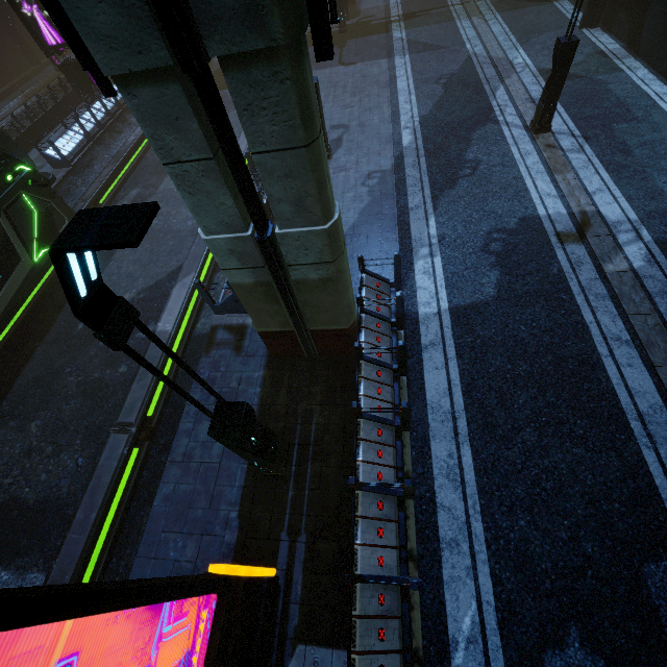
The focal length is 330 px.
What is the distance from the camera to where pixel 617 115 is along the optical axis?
11.3 m

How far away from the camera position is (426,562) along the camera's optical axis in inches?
211

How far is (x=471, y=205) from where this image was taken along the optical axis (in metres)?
9.94

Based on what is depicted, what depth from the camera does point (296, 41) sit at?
3.13 metres

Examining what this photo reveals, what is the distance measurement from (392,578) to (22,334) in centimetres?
1380

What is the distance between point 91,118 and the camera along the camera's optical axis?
1770 cm

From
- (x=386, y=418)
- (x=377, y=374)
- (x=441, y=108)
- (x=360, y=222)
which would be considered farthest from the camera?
(x=441, y=108)

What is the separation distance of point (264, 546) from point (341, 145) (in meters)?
13.4

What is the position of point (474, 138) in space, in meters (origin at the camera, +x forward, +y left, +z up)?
(11.92, -5.05, 6.99)

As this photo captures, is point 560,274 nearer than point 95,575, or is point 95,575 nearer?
point 95,575

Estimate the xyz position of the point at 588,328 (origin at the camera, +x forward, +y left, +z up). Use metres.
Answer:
(7.16, -5.47, 0.10)

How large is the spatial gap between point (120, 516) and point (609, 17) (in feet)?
85.6

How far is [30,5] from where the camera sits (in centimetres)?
1631

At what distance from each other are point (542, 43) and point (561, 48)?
27.8 ft

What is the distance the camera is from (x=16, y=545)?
7.57 metres

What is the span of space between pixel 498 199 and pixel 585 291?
3837 millimetres

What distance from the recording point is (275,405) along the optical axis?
24.0 ft

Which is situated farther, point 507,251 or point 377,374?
point 507,251

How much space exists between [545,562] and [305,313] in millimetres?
5585

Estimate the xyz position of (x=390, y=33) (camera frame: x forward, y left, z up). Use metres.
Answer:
(19.28, -3.28, 17.32)

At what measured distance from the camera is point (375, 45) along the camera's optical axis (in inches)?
733

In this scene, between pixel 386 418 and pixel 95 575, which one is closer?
pixel 386 418

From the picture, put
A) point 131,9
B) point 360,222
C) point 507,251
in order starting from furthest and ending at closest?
1. point 360,222
2. point 507,251
3. point 131,9
